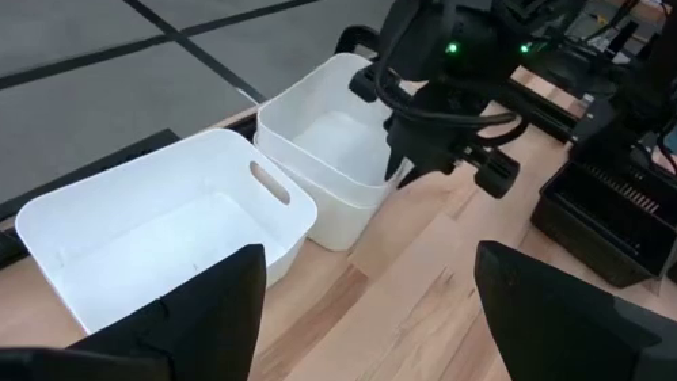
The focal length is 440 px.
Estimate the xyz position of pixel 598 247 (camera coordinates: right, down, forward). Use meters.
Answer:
(0.306, 0.067, 0.521)

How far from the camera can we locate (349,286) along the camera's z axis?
43.0 centimetres

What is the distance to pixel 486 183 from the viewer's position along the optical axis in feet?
1.340

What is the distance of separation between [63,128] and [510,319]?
1867 millimetres

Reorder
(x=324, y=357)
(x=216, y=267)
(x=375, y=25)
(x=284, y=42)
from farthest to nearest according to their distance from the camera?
(x=375, y=25), (x=284, y=42), (x=324, y=357), (x=216, y=267)

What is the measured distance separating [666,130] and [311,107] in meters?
0.538

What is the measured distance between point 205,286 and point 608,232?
24.88 inches

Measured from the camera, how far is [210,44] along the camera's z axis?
222.9cm

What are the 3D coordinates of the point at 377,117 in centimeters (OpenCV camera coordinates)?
(4.8, -9.1, 54.7)

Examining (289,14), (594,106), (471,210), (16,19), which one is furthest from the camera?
(289,14)

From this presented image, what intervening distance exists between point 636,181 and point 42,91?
196.0cm

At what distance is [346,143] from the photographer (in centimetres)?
54.4

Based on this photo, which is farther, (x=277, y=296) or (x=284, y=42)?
(x=284, y=42)

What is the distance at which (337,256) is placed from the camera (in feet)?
1.478

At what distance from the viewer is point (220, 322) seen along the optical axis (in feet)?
0.248

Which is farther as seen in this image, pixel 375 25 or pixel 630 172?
pixel 375 25

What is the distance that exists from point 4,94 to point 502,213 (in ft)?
6.147

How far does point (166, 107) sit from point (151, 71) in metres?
0.272

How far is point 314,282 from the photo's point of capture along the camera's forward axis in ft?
1.382

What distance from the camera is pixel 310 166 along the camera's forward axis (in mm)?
382

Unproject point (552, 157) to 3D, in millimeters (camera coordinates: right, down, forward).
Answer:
(335, -51, 692)

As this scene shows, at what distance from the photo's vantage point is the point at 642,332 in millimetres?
62

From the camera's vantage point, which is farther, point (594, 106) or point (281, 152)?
point (594, 106)
